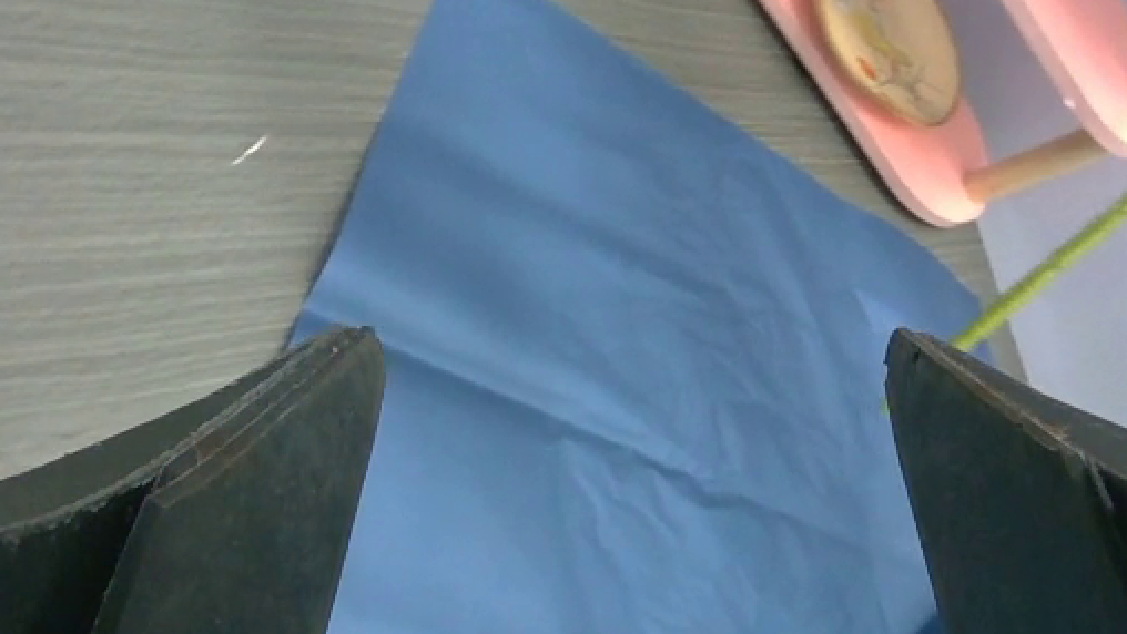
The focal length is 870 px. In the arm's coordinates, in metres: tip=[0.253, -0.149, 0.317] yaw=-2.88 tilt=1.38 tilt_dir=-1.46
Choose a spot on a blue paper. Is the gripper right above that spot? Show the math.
Blue paper: pixel (633, 544)
Spot straight below the gripper: (202, 525)
Offset right in the image ≈ 0.227 m
Offset up in the image ≈ 0.008 m, after correcting for the viewing angle (in raw pixels, the point is below the landing spot)
Image right, in the arm's axes = (cos(yaw), sin(yaw)) = (cos(-2.88), sin(-2.88)) = (-0.966, -0.259)
Image up, in the arm's axes = (-sin(yaw), cos(yaw)) = (0.259, -0.966)
Move = offset right * image right + offset up * image up = 0.227 * (-0.966, -0.259) + 0.008 * (0.259, -0.966) = (-0.217, -0.067) m
New position = tip + move = (0.253, -0.149) + (-0.217, -0.067) = (0.036, -0.216) m
Distance to move = sqrt((-0.217)^2 + (-0.067)^2) = 0.227 m
Lined up (within 0.02 m)? 0.227 >= 0.02, so no
